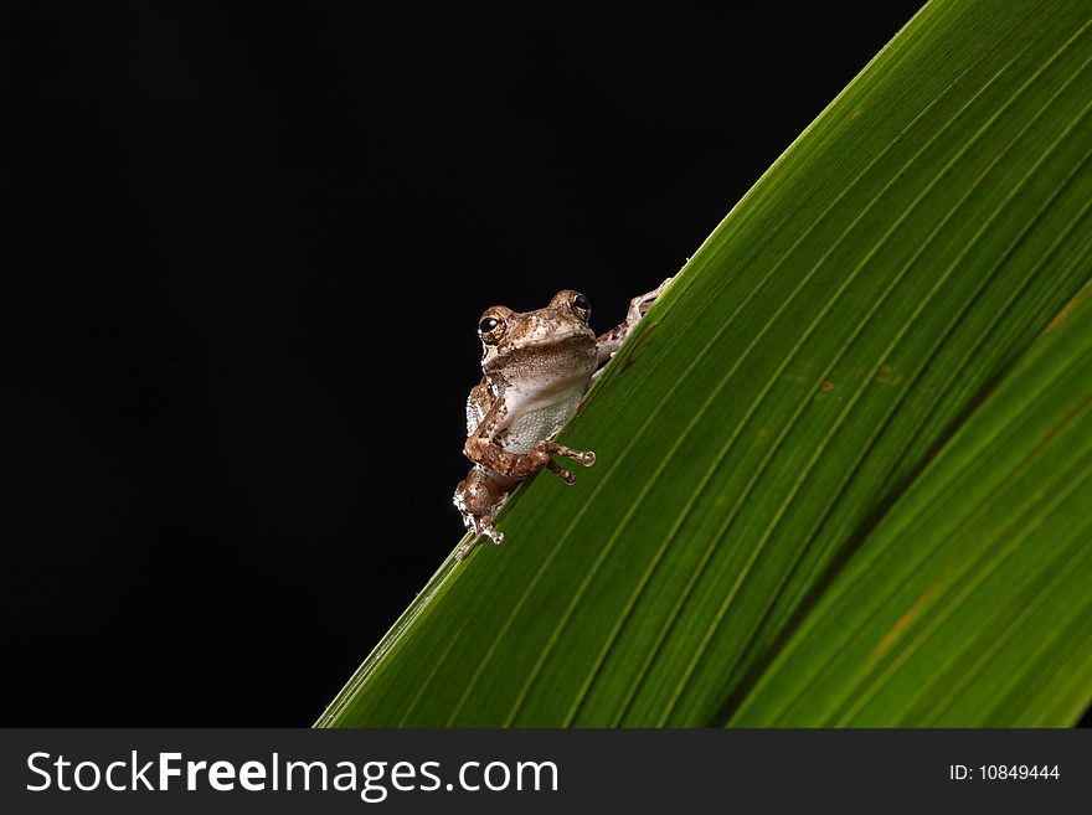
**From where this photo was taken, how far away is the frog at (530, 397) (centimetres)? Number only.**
19.1

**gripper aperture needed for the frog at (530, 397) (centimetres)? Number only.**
1.8

